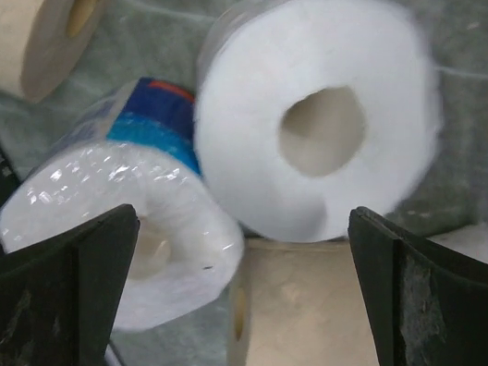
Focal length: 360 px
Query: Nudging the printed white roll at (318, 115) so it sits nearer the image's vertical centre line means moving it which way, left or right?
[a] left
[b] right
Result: [a] left
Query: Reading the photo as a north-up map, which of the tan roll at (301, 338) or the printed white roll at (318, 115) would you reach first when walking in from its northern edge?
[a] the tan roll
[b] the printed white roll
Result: [b] the printed white roll
